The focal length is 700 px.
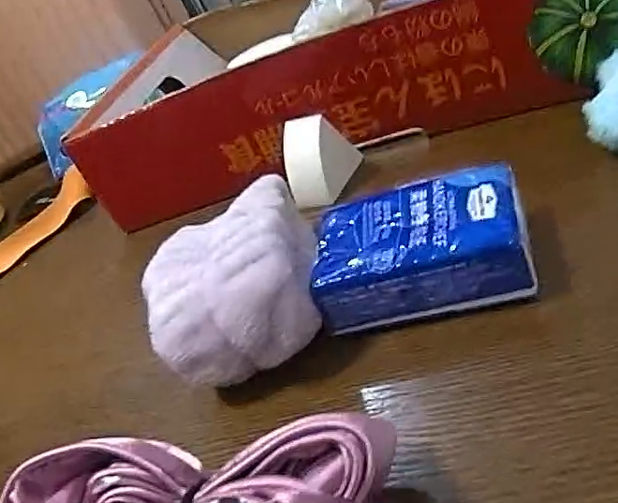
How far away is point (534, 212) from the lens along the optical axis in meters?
0.260

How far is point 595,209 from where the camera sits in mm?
247

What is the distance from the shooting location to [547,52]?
0.311 m

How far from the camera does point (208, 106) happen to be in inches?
13.93

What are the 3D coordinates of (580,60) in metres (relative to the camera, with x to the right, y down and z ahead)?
(0.129, -0.095, 0.310)

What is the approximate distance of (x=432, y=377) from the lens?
8.31 inches

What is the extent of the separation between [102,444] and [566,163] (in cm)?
21.7

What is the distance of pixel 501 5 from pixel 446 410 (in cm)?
19.8

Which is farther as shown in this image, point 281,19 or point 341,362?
point 281,19

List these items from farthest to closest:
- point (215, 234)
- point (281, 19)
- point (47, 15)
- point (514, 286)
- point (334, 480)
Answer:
point (47, 15), point (281, 19), point (215, 234), point (514, 286), point (334, 480)

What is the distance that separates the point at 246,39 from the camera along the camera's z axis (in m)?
0.563

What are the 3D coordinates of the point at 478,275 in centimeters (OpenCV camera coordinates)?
(5.4, 0.7, 21.8)

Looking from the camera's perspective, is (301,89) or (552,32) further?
(301,89)

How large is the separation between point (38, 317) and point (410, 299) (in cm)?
23.8

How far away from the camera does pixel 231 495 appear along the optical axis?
139mm

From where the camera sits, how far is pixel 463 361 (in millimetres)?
212

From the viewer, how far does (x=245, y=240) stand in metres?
0.242

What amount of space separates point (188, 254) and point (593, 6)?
21.4 centimetres

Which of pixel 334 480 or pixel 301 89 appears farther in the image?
pixel 301 89

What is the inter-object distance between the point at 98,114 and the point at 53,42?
0.261 m

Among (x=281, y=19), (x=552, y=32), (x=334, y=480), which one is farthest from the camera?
(x=281, y=19)

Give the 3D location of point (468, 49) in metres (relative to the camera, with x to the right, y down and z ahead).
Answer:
(0.075, -0.098, 0.317)

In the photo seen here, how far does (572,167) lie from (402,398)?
0.133m
